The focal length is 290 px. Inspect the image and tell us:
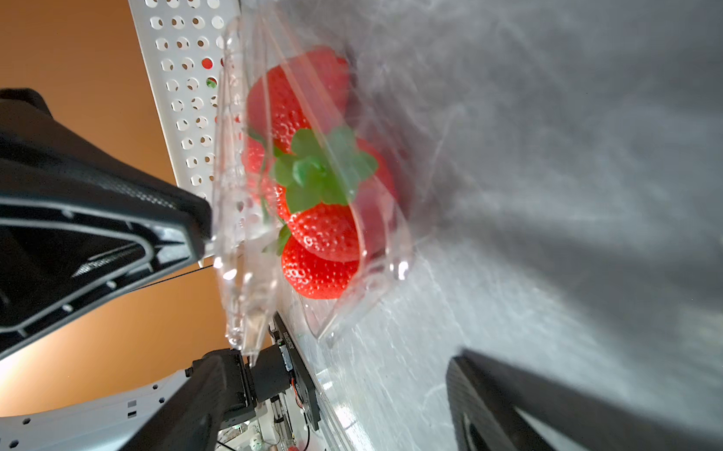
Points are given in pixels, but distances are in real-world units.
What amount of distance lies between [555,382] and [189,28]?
0.293 meters

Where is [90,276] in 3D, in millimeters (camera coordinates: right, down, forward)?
(-94, 16, 94)

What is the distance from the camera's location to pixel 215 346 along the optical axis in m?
0.703

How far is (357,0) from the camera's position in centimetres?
9.5

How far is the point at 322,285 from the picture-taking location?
4.20 inches

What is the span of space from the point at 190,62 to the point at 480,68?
0.245 metres

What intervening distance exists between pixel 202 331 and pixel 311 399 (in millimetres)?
455

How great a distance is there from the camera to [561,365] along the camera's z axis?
6.9 centimetres

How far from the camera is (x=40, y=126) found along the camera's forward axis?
88 mm

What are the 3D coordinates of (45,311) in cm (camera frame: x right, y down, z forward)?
(-10.6, 2.7, 9.1)

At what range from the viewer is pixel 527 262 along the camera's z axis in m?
0.069

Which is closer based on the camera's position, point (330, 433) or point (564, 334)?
point (564, 334)

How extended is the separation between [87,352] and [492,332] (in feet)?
2.694

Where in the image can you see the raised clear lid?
(239, 223)

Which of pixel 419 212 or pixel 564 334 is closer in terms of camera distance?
pixel 564 334

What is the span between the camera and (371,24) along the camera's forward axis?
0.092 metres

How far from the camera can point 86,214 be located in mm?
87
